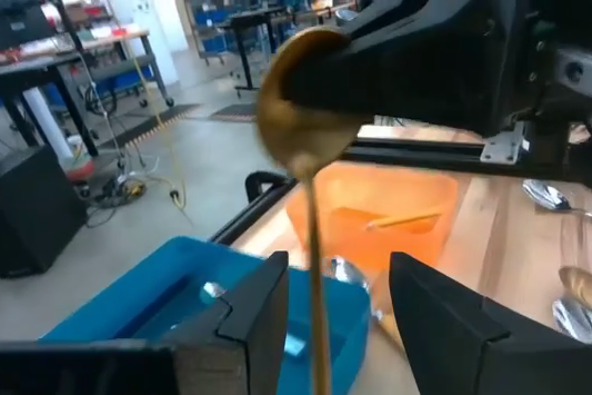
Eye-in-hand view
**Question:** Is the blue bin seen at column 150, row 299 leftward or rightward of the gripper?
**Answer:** Relative to the end effector, the blue bin seen at column 150, row 299 falls on the left.

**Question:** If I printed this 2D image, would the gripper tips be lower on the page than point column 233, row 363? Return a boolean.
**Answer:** False.

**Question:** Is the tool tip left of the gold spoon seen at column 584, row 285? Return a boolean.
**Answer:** true

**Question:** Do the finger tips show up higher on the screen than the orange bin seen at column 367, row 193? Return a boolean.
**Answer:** False.

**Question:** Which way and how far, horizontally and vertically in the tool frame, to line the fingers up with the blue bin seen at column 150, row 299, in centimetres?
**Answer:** To line the gripper up with the blue bin seen at column 150, row 299 in its own frame, it should move 18.8 centimetres left and 18.4 centimetres down.

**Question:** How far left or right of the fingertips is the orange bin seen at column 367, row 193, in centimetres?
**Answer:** To line the gripper up with the orange bin seen at column 367, row 193, it needs to move 7.5 centimetres right.

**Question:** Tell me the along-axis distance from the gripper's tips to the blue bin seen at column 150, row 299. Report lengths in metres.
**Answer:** Measured along the approach axis, the fingertips are short of the blue bin seen at column 150, row 299 by 0.245 metres.

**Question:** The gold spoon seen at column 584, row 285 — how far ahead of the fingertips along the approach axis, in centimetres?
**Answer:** The approach depth from the fingertips to the gold spoon seen at column 584, row 285 is about 18.9 centimetres.

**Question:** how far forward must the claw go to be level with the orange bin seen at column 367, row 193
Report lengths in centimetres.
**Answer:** In the pointing direction, the distance still to close between the jaws and the orange bin seen at column 367, row 193 is 40.0 centimetres.

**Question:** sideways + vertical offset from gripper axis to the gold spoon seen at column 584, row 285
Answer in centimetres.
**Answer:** The alignment correction needed for the gold spoon seen at column 584, row 285 in the gripper's frame is 24.6 centimetres right and 12.9 centimetres down.

